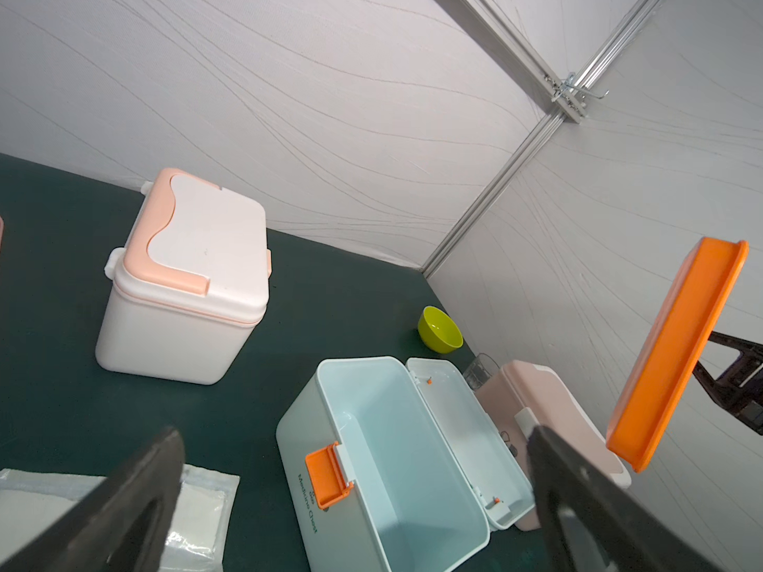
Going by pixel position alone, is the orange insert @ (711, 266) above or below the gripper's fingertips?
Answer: above
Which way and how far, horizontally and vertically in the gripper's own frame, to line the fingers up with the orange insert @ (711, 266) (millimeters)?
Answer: right: 324 millimeters / down: 63 millimeters
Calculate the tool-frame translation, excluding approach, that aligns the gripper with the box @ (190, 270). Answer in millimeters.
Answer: left: 166 millimeters / down: 85 millimeters
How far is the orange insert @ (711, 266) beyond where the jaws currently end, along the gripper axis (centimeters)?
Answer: roughly 21.6 centimeters
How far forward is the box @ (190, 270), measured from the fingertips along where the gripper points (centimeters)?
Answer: roughly 24.9 centimeters
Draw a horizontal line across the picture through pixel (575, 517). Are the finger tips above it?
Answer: yes
